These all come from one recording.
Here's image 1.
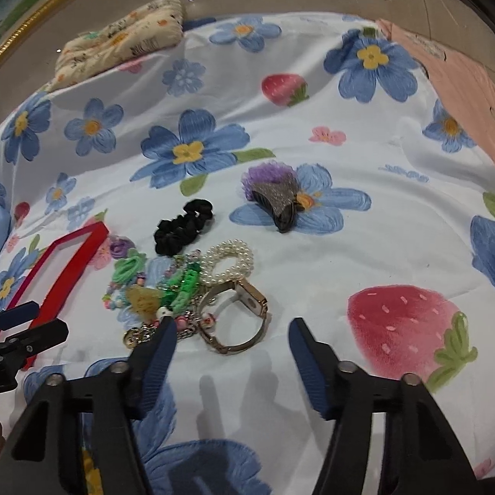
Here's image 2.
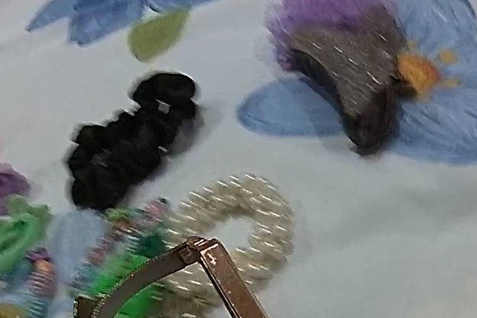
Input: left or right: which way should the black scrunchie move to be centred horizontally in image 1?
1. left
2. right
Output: 2. right
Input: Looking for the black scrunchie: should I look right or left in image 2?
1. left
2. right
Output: 1. left
